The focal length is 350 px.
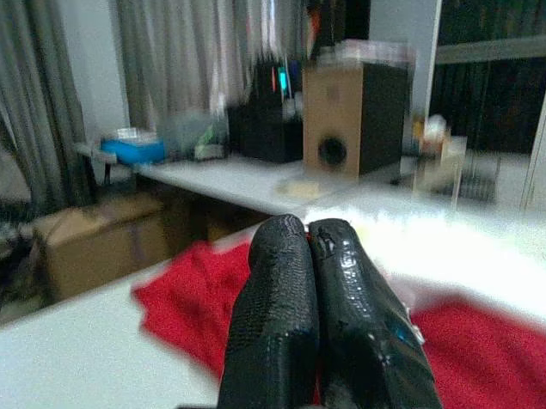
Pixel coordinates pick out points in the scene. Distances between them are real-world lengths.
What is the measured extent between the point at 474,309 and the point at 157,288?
0.397 m

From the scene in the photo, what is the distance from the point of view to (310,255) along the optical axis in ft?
0.264

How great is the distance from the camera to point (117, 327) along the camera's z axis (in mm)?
443

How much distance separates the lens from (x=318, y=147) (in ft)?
3.612

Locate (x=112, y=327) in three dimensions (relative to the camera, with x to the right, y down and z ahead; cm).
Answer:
(-20.2, 15.5, 44.3)

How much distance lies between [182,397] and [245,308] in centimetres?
33.3

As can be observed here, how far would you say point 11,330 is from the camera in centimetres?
45.1

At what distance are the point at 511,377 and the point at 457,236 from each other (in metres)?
0.322

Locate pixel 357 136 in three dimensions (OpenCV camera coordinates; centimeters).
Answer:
(23.6, -19.0, 98.5)

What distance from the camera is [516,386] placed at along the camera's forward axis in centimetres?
26.6

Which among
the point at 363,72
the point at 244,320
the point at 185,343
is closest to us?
the point at 244,320

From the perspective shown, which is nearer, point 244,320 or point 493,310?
point 244,320

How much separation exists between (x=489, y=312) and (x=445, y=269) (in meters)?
0.057

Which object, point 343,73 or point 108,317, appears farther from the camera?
point 343,73

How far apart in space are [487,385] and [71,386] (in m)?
0.383

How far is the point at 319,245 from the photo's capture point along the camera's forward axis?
0.268ft

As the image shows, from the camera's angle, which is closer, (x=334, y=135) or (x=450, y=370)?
(x=450, y=370)

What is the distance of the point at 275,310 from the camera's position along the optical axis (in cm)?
6.0

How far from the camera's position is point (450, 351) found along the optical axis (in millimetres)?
312

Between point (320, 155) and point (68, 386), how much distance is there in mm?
893

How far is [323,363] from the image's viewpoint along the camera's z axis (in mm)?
63

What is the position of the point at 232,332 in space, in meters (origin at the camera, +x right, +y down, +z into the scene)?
(-0.007, 0.023, 0.063)

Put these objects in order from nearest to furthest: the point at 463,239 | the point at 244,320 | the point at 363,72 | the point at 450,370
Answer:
the point at 244,320 < the point at 450,370 < the point at 463,239 < the point at 363,72
